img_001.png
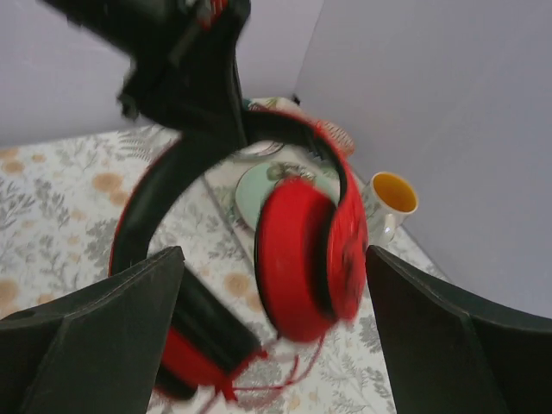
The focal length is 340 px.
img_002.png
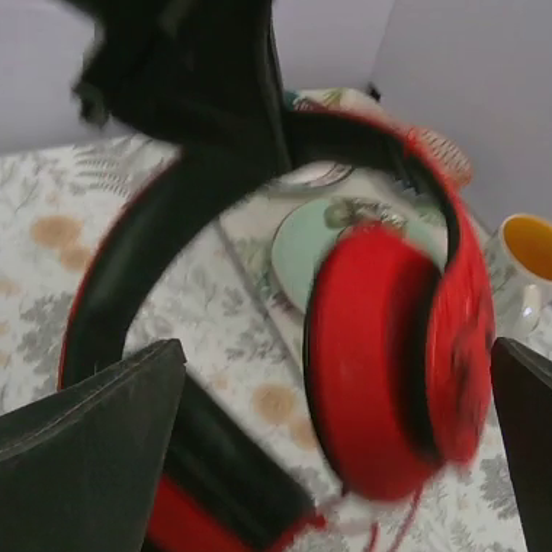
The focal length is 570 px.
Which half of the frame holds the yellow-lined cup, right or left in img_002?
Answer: right
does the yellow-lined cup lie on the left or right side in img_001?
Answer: right
